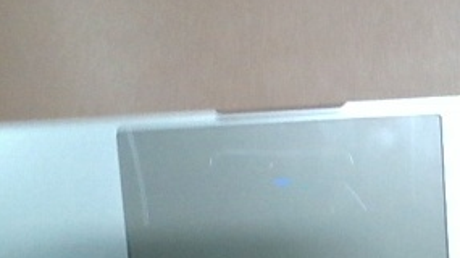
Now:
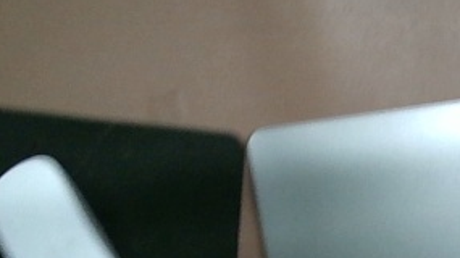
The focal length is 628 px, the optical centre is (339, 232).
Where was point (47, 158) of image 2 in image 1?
out of view
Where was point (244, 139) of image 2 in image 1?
out of view
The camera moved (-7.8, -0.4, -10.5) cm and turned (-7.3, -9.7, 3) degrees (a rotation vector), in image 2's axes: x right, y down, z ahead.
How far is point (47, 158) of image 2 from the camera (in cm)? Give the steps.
In image 1: out of view, so can't triangulate
Estimated depth ≈ 39.4 cm
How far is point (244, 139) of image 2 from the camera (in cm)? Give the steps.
In image 1: out of view, so can't triangulate
Estimated depth ≈ 38.1 cm
